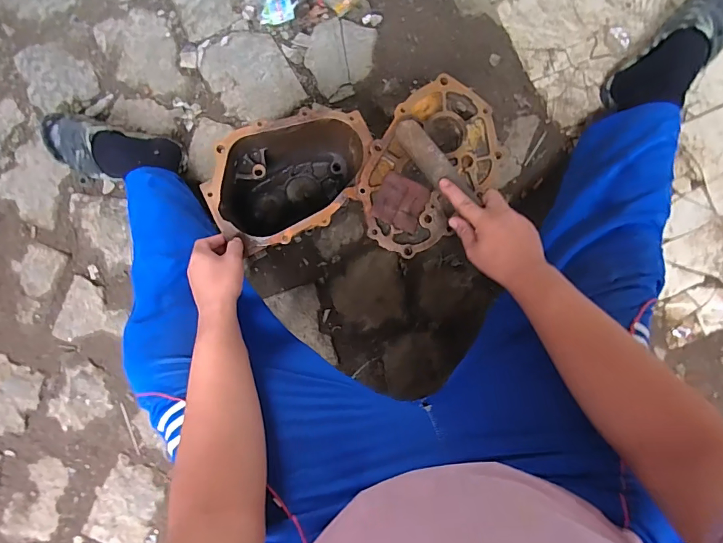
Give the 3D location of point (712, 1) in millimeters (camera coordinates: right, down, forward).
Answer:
(637, -492, 804)

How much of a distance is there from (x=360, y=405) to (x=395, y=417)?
0.149 feet

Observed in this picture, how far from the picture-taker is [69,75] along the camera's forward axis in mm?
944

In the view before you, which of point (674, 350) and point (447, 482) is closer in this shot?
point (447, 482)

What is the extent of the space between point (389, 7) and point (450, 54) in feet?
0.569

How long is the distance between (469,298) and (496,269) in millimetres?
320

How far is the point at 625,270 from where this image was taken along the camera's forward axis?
0.596m

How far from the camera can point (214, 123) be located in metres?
0.929

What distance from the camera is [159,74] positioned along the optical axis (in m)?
0.942

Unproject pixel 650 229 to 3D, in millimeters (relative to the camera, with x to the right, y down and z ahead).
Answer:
(432, -63, 657)

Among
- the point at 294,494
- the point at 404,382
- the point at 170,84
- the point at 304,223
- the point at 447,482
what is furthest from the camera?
the point at 170,84

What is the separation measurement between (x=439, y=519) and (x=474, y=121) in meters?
0.567

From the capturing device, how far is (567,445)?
49.3cm

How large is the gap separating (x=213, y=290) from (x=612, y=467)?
51.1 cm

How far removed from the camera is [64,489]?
87.5 centimetres

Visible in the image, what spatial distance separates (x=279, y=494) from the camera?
46.9cm

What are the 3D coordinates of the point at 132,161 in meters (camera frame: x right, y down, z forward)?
(-0.447, -0.213, 0.799)

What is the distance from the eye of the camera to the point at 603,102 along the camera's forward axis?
0.905m

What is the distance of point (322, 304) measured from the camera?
88.4 centimetres

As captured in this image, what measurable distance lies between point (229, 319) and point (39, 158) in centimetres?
75.2

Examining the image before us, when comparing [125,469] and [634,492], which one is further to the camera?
[125,469]

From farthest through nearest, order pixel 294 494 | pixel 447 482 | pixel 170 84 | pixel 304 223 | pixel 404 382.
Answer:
pixel 170 84 > pixel 404 382 > pixel 304 223 > pixel 294 494 > pixel 447 482

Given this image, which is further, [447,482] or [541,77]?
[541,77]
